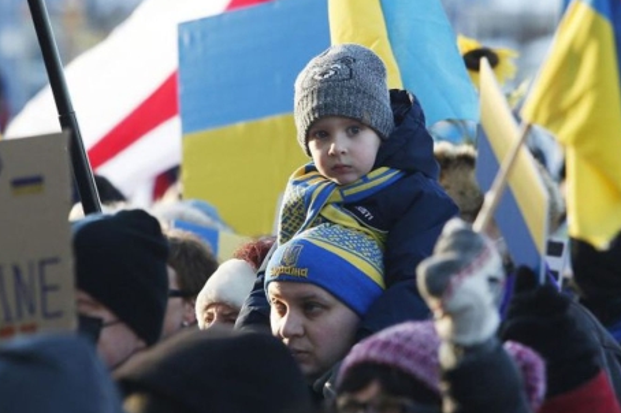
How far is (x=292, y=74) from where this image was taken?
1360 cm

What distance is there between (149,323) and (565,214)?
473cm

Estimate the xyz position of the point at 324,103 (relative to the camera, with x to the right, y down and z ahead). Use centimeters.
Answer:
(4, -25, 958)

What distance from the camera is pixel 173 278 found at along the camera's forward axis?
32.3 feet

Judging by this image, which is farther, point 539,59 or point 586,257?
point 539,59

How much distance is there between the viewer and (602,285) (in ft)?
41.8

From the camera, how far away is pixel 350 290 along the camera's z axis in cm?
893

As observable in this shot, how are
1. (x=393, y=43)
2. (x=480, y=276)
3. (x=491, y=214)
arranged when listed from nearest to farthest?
(x=480, y=276) → (x=491, y=214) → (x=393, y=43)

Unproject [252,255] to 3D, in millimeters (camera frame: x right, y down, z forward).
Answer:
(-155, 129, 10438)

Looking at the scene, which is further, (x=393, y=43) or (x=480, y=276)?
(x=393, y=43)

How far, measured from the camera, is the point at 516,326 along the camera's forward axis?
23.5ft

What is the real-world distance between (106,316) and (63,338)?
1868 mm

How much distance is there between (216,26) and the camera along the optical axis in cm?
1388

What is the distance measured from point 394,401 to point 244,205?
21.6ft

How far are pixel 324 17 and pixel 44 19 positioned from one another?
10.8 feet

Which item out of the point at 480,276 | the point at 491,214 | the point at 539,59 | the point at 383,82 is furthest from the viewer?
the point at 539,59

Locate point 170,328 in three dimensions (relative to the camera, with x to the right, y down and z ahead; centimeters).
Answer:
(-32, 28, 897)

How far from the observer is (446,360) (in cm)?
656

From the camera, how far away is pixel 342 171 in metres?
9.61

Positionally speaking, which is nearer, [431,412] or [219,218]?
[431,412]

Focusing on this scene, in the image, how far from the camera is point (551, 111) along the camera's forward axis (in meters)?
7.93

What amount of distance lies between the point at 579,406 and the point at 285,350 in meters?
0.54

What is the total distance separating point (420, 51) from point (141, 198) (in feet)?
19.9
